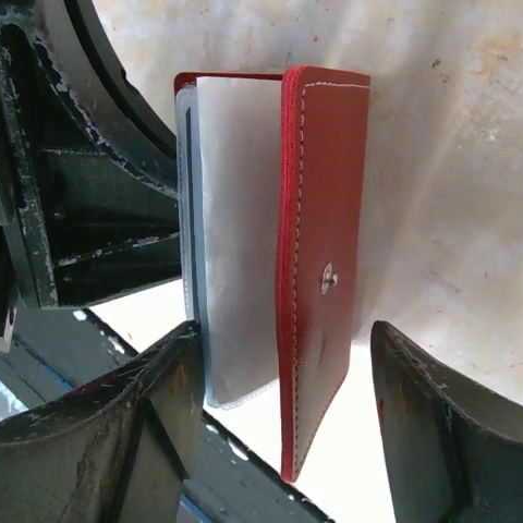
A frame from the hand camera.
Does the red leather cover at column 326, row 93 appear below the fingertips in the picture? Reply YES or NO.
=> NO
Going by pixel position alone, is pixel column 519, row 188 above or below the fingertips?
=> above
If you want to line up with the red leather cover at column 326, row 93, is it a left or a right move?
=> right
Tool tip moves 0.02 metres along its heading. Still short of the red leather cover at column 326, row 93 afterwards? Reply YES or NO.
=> YES
